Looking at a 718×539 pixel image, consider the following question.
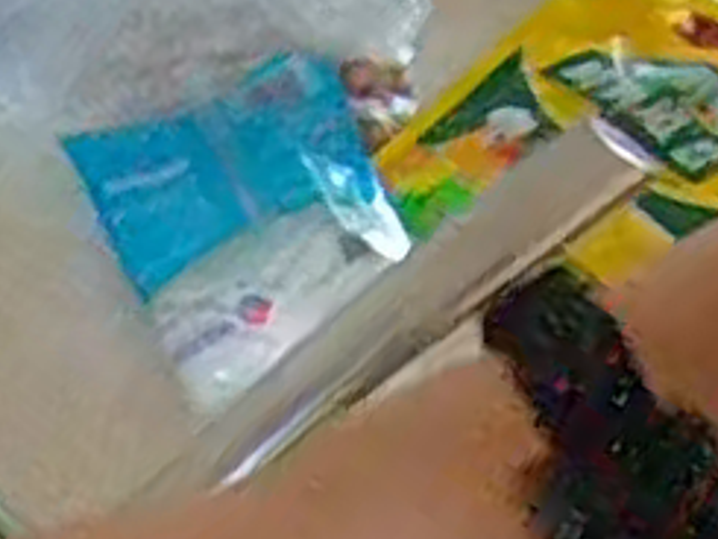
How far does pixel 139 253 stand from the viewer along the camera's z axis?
67.3cm

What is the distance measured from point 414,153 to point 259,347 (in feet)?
0.383

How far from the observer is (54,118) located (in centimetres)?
70.0

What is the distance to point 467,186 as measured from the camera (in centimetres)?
70.5

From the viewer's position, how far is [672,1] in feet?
2.429

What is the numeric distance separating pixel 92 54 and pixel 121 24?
0.057 feet

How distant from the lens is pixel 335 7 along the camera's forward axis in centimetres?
69.7

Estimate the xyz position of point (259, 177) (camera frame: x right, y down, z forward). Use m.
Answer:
(-0.040, -0.037, 0.671)

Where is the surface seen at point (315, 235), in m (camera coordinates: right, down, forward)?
(-0.018, -0.014, 0.672)

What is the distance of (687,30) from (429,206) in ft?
0.471

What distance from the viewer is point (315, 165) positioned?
0.679 meters

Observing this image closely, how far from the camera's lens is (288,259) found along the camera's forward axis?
2.197ft

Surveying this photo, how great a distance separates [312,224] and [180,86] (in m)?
0.087

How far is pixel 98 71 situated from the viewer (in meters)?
0.696

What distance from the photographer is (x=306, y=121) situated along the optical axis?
683mm

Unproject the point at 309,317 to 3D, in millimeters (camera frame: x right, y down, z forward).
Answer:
(-20, 19, 669)

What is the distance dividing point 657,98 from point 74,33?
24.9cm

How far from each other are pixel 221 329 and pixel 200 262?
0.028 m
